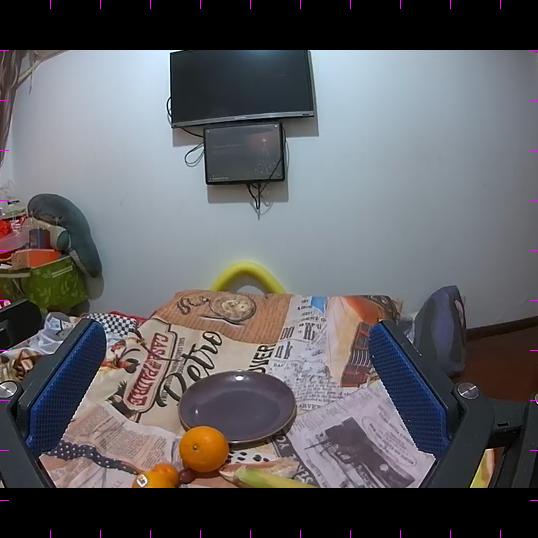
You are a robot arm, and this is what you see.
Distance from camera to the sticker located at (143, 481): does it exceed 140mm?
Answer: Yes
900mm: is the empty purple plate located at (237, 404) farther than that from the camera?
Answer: No
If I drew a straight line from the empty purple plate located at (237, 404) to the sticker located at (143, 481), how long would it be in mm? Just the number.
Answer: 258
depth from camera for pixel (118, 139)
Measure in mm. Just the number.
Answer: 1532
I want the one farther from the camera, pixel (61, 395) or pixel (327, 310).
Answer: pixel (327, 310)
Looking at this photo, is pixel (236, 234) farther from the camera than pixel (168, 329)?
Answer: Yes
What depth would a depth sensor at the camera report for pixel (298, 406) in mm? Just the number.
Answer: 518
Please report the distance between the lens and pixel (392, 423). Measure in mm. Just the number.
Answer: 451
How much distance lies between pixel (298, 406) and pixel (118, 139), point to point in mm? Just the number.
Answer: 1672
